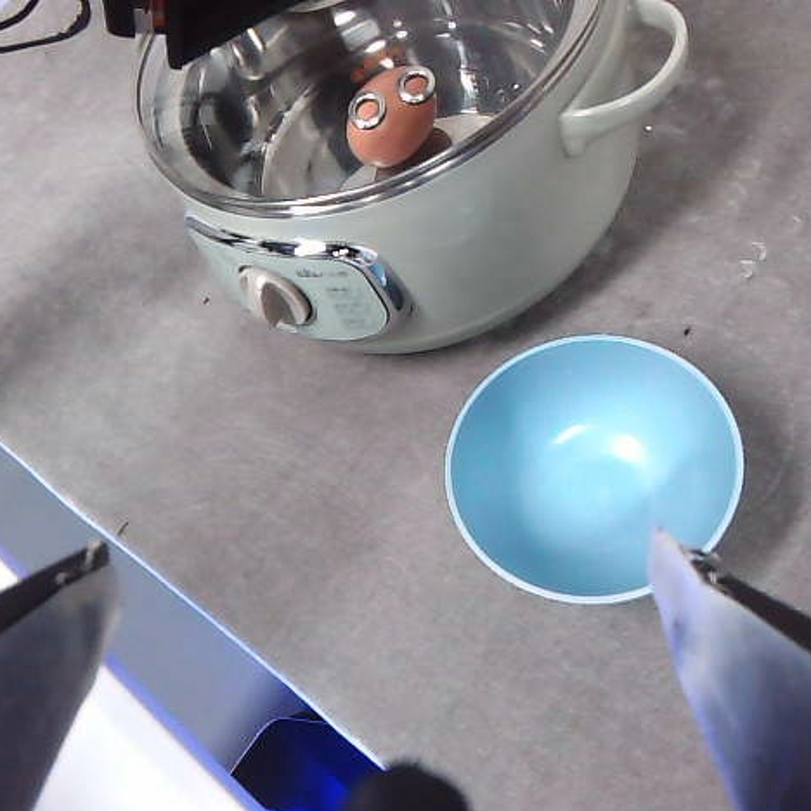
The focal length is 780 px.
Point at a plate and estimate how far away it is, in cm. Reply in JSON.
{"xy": [595, 458], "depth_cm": 37.2}
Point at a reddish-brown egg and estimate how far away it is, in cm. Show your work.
Pixel: (390, 127)
Edge pixels: (347, 116), (435, 116)
Apparent span = 435 - 347 = 88 px
Actual span ≈ 4.8 cm
Depth = focal length * actual span / apparent span = 780 * 4.8 / 88 = 42.5 cm
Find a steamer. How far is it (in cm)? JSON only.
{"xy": [413, 227], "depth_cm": 33.4}
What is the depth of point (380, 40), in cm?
46.0
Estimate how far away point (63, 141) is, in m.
0.65
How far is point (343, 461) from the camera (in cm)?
42.9
